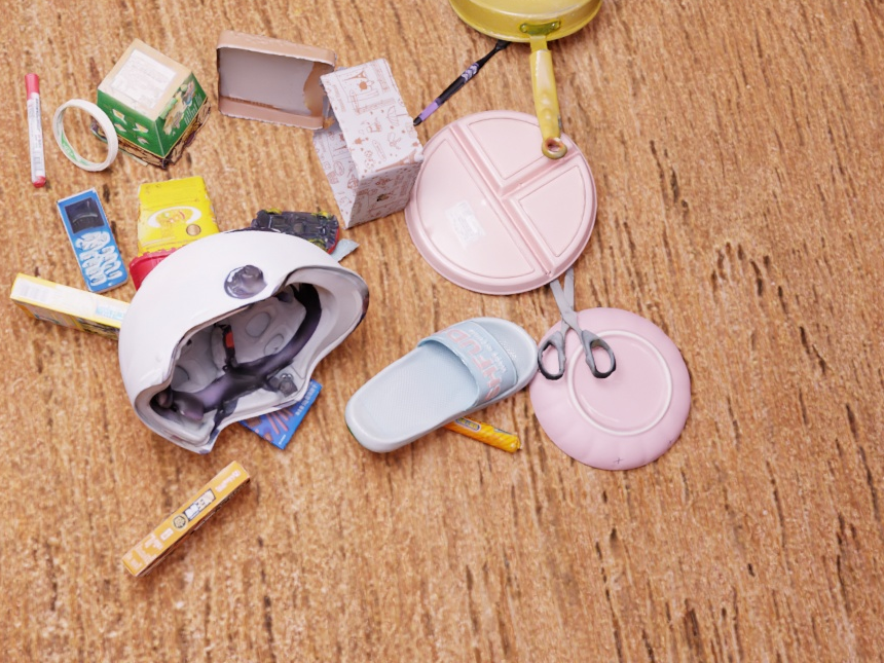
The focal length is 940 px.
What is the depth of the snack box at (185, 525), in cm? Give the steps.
Edges: (126, 571), (243, 469)
True size ~ 16.5 cm
Apparent size = sqrt((243 - 126)**2 + (571 - 469)**2) = 155 px
Distance from the camera = focal length * true size / apparent size = 940 * 16.5 / 155 = 100.1 cm
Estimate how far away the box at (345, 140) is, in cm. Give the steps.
Edges: (222, 32), (407, 201)
True size ~ 28.7 cm
Apparent size = sqrt((407 - 222)**2 + (201 - 32)**2) = 251 px
Distance from the camera = focal length * true size / apparent size = 940 * 28.7 / 251 = 107.5 cm
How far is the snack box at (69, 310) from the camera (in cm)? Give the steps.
Edges: (11, 290), (122, 320)
True size ~ 12.8 cm
Apparent size = sqrt((122 - 11)**2 + (320 - 290)**2) = 115 px
Distance from the camera = focal length * true size / apparent size = 940 * 12.8 / 115 = 104.6 cm
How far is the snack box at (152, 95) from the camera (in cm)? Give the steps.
Edges: (105, 76), (195, 135)
True size ~ 12.6 cm
Apparent size = sqrt((195 - 105)**2 + (135 - 76)**2) = 108 px
Distance from the camera = focal length * true size / apparent size = 940 * 12.6 / 108 = 109.7 cm
